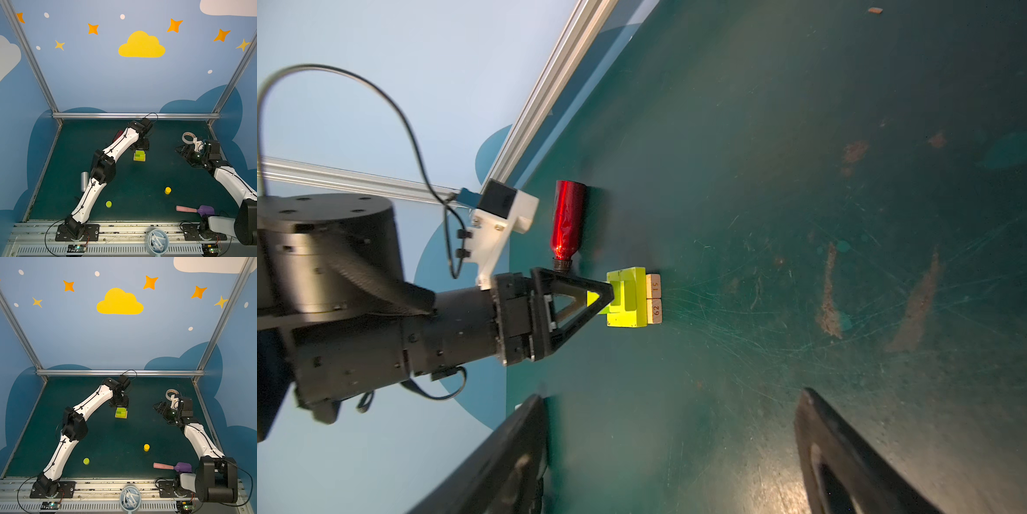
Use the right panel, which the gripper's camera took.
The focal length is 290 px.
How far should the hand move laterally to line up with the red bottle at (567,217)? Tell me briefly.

Close to 15 centimeters to the left.

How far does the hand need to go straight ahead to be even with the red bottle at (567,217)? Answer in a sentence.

I'd say 37 centimeters.

